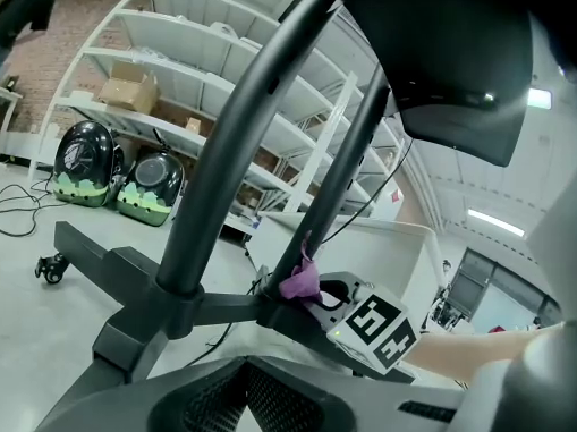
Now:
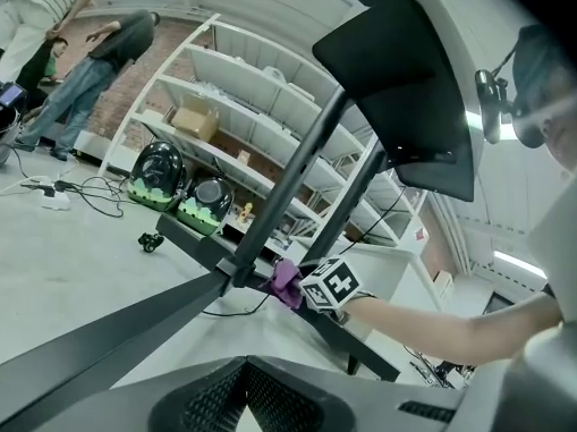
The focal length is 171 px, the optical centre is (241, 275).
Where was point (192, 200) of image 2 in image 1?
[131, 185]
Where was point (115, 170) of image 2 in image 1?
[46, 168]
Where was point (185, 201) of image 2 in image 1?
[124, 188]
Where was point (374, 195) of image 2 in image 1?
hidden
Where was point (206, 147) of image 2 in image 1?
[145, 120]
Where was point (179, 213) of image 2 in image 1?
[120, 205]
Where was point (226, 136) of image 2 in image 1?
[171, 106]
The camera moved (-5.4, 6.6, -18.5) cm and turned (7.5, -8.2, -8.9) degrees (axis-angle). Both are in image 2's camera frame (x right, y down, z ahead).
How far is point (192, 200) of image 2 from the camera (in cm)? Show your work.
Same point in image 1: (131, 185)
Lens distortion: too large to triangulate
Depth ~ 103.7 cm
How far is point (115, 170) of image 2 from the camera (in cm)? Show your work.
Same point in image 1: (46, 168)
Lens distortion: too large to triangulate
Depth ~ 132.5 cm
